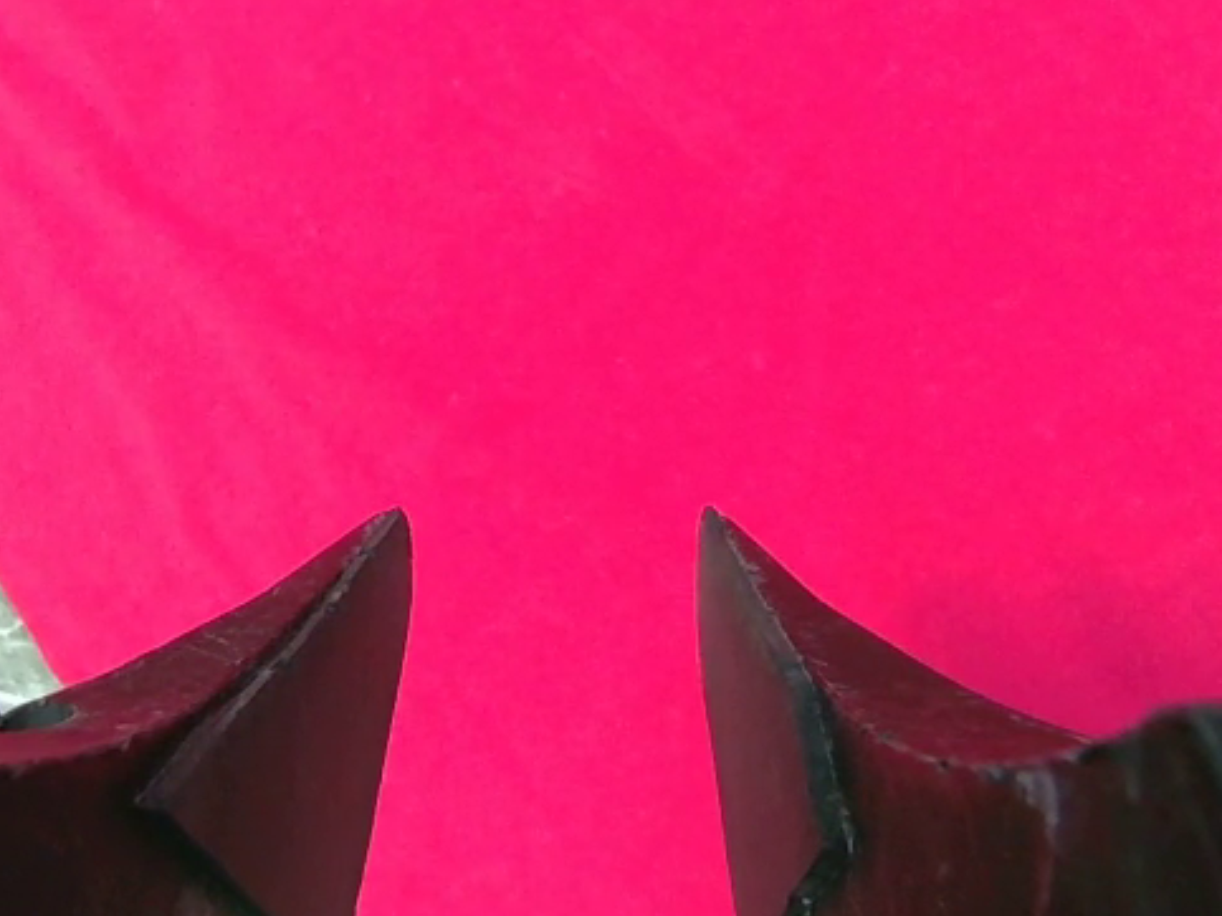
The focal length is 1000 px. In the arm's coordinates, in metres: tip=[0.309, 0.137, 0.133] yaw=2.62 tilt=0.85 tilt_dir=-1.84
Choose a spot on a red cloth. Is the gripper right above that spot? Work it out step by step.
Red cloth: pixel (550, 180)
Where the gripper would land: (696, 458)
Error right in the image ≈ -0.039 m
Error up in the image ≈ 0.074 m
Image right, in the arm's axes = (cos(yaw), sin(yaw)) = (cos(2.62), sin(2.62)) = (-0.867, 0.498)
Image up, in the arm's axes = (-sin(yaw), cos(yaw)) = (-0.498, -0.867)
Move = error right × image right + error up × image up = -0.039 × (-0.867, 0.498) + 0.074 × (-0.498, -0.867) = (-0.003, -0.084) m
Goal = tip + move = (0.309, 0.137) + (-0.003, -0.084) = (0.306, 0.053) m
Length of the move = √((-0.003)² + (-0.084)²) = 0.084 m
Lined up (within 0.02 m)? 0.084 ≥ 0.02, so no
